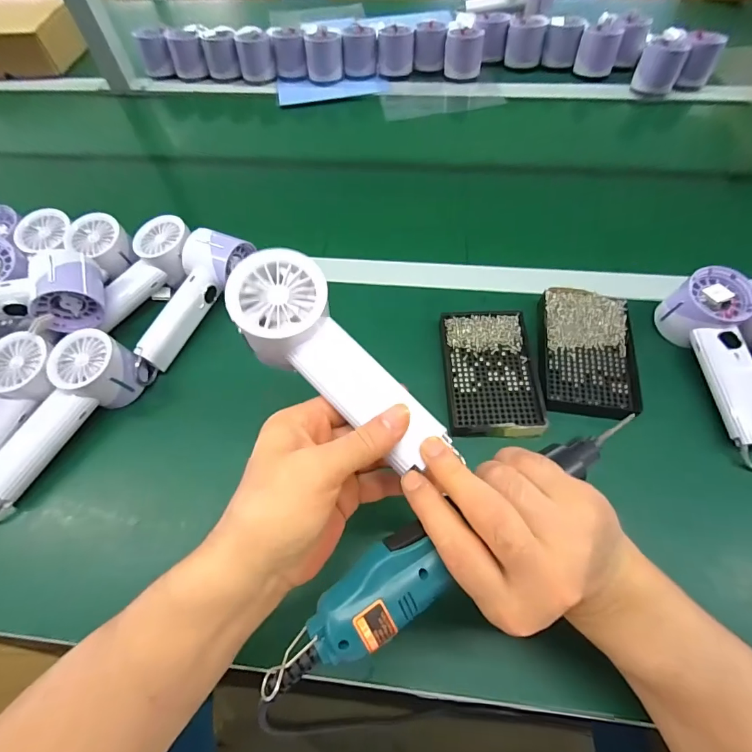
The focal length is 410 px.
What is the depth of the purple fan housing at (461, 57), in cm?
73.1
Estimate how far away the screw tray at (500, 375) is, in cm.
42.1
